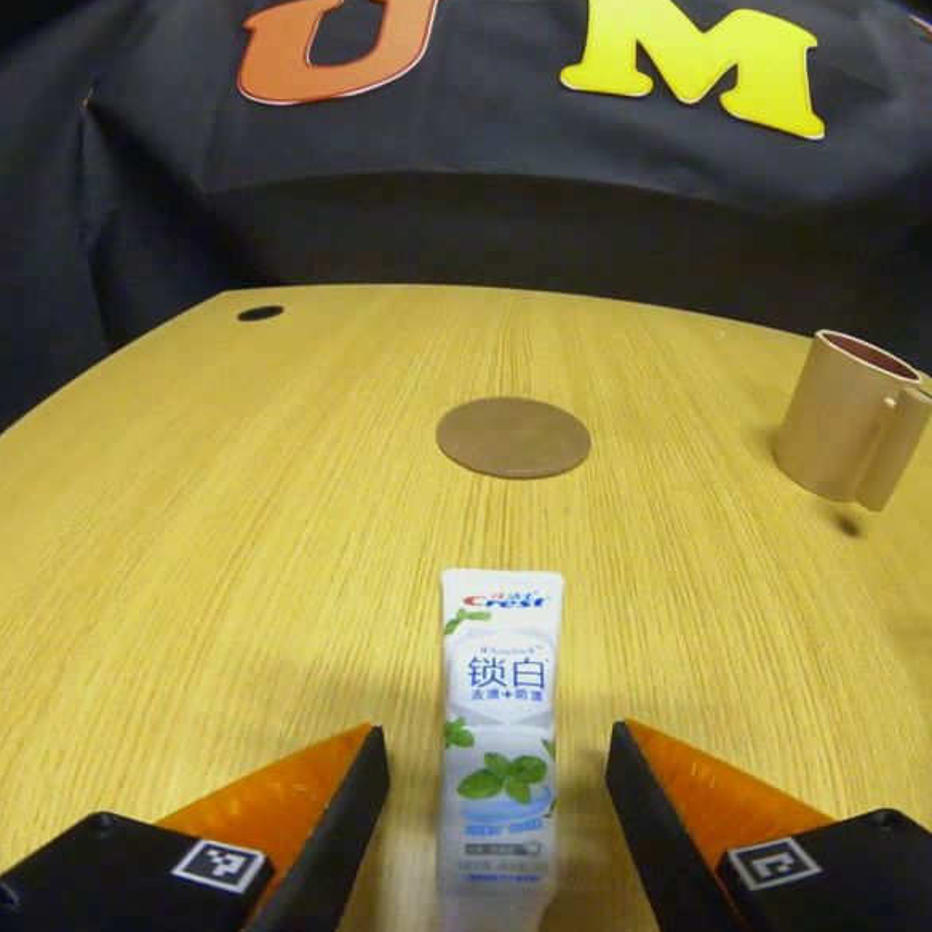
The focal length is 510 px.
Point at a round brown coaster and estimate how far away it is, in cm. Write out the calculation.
Position in the image: (513, 437)
Edges: (437, 428), (589, 447)
Size in pixels = sqrt((589 - 437)**2 + (447 - 428)**2) = 153 px
Real size ~ 8.8 cm
Distance = focal length * real size / size in pixels = 510 * 8.8 / 153 = 29.3 cm
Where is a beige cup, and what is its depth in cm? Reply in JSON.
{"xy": [862, 405], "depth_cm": 21.7}
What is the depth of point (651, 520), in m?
0.239
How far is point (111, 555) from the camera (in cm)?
19.2
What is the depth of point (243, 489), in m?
0.236
